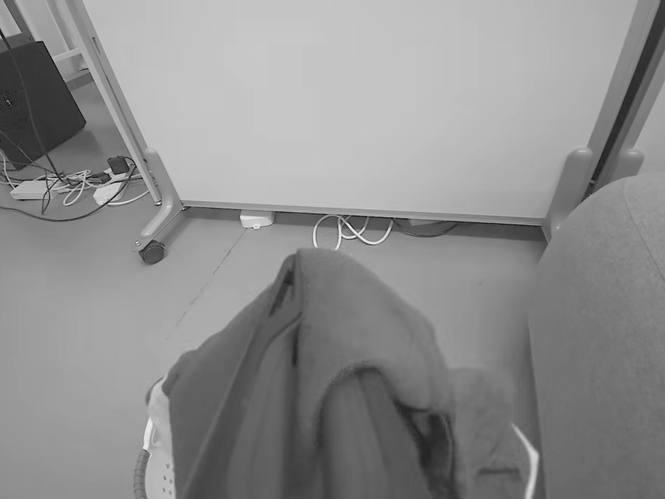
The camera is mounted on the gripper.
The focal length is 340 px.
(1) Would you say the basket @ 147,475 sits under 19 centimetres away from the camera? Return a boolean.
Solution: False
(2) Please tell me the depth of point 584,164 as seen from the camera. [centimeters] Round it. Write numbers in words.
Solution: Sixty-four centimetres.
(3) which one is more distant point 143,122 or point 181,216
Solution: Point 181,216.
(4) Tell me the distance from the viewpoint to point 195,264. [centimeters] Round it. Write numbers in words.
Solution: Eighty-six centimetres.
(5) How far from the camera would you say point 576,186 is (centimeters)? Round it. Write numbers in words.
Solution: Sixty-seven centimetres.
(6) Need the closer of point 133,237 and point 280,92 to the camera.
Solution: Point 280,92.
